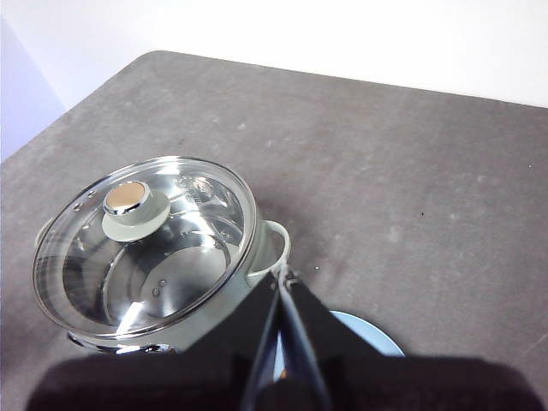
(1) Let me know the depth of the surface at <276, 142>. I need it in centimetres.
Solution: The surface at <276, 142> sits about 70.1 centimetres away.
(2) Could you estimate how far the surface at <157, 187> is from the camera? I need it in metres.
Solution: Looks like 0.498 metres.
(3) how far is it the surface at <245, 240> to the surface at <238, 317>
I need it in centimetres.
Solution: Looks like 30.7 centimetres.
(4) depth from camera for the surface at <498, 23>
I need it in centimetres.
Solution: Its depth is about 59.8 centimetres.
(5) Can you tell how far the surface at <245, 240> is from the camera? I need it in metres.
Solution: Its depth is about 0.399 metres.
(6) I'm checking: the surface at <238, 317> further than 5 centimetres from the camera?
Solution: Yes
